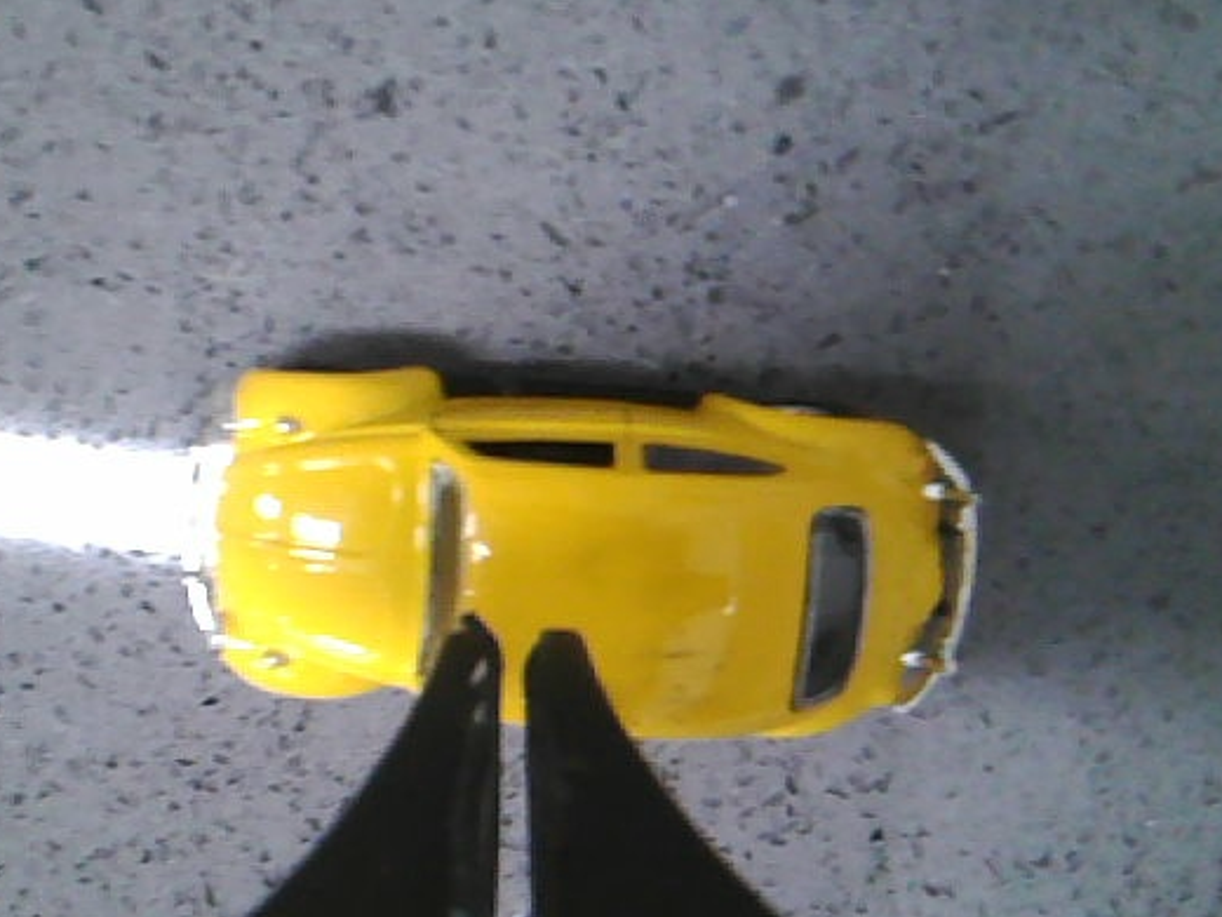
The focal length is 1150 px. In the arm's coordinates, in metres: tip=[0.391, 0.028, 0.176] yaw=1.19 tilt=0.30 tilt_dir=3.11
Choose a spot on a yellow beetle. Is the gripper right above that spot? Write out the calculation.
Yellow beetle: pixel (757, 567)
Where the gripper would land: (528, 640)
Offset right in the image ~ 0.029 m
Offset up in the image ~ 0.009 m
Image right, in the arm's axes = (cos(yaw), sin(yaw)) = (cos(1.19), sin(1.19)) = (0.372, 0.928)
Image up, in the arm's axes = (-sin(yaw), cos(yaw)) = (-0.928, 0.372)
Move = offset right * image right + offset up * image up = 0.029 * (0.372, 0.928) + 0.009 * (-0.928, 0.372) = (0.002, 0.030) m
Goal = tip + move = (0.391, 0.028) + (0.002, 0.030) = (0.393, 0.058) m
Length of the move = sqrt(0.002**2 + 0.030**2) = 0.030 m
Lined up (within 0.02 m)? 0.030 >= 0.02, so no
